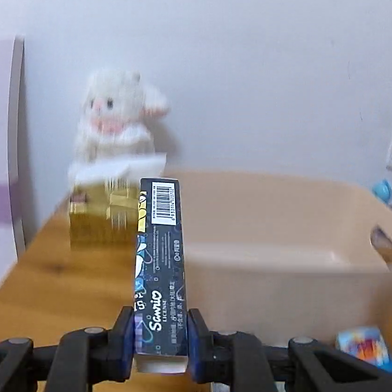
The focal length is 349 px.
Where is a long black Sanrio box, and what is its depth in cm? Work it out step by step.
Location: (159, 265)
Edge pixels: (134, 276), (184, 276)
Span in pixels = 184 - 134 = 50 px
Physical span ≈ 2.2 cm
Distance = focal length × physical span / span in pixels = 349 × 2.2 / 50 = 15.4 cm
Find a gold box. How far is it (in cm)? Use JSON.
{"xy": [101, 219], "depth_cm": 47.2}
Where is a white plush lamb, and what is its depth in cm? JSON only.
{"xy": [116, 118], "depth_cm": 56.5}
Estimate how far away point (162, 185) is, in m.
0.197
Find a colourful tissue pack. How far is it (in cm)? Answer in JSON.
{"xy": [366, 346], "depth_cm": 28.4}
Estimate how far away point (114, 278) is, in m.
0.440
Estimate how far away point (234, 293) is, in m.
0.287
